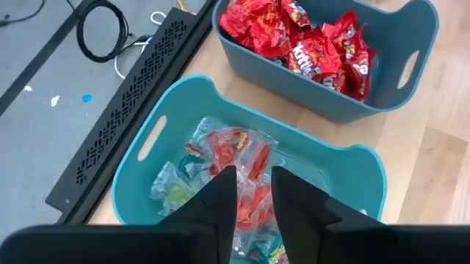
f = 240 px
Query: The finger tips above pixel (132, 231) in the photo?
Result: yes
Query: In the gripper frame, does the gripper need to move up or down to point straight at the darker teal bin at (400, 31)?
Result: up
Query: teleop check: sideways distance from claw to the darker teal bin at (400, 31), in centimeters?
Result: right 17.1 centimeters
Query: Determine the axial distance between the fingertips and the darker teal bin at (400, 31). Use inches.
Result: 7.4 inches
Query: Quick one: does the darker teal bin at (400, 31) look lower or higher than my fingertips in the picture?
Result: higher
